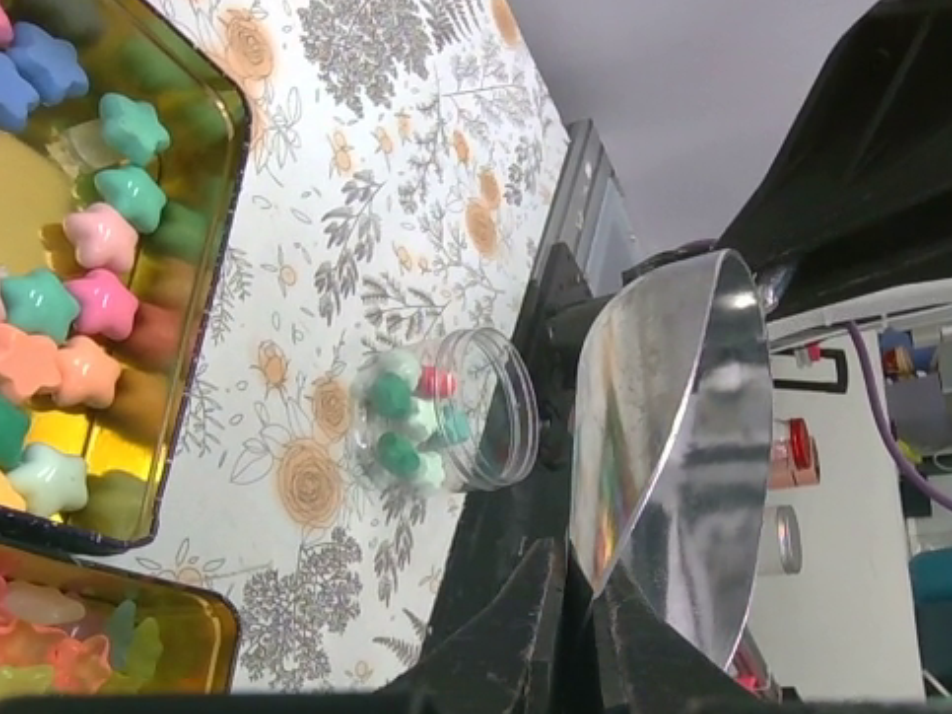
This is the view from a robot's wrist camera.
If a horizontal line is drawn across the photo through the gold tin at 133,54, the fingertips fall below it.
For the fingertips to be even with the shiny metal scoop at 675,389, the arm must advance 1.5cm.
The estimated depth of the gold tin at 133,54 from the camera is 26.0cm.
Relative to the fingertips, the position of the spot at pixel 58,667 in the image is lower.
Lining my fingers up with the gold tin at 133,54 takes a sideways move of 15.3cm left.
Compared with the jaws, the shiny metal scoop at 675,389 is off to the right.
